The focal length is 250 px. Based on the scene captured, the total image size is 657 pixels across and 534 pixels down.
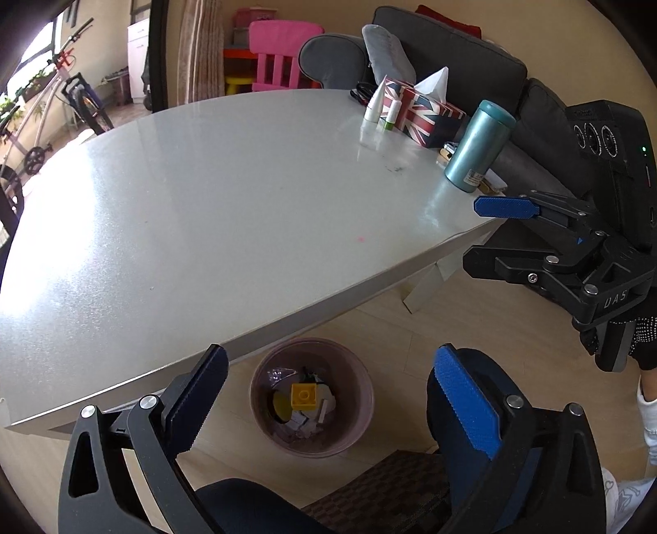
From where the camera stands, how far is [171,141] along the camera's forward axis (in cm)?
30.1

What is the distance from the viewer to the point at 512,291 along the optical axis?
93.9 centimetres

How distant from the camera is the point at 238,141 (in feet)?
1.052

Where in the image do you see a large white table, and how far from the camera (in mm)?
(225, 213), 237 mm

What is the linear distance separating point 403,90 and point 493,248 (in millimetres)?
471

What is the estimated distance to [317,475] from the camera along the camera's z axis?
46.6cm

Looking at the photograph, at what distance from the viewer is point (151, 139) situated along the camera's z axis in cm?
29.9

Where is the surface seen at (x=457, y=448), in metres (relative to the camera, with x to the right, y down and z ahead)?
(0.161, 0.218, 0.239)

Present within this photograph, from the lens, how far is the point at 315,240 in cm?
24.0

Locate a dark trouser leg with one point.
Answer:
(488, 369)

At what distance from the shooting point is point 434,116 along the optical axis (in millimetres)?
377

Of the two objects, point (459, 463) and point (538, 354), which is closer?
point (459, 463)

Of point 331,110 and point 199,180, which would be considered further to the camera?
point 331,110

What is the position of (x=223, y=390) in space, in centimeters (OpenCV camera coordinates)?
(-26.5, 27.3, 53.6)

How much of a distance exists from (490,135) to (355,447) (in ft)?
2.291

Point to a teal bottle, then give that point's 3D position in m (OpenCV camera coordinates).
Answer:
(478, 145), at (0.225, -0.204, 0.302)

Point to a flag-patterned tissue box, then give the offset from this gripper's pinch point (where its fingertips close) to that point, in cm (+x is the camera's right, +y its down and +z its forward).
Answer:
(423, 117), offset (17.9, -34.9, 26.6)

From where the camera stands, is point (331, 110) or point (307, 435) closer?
point (331, 110)

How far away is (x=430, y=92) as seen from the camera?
0.377 m

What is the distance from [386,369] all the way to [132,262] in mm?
634

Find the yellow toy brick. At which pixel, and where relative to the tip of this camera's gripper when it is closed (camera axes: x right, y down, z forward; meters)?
(303, 396), offset (-0.063, 0.228, 0.387)

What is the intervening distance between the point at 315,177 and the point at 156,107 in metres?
1.515

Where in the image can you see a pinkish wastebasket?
(267, 422)
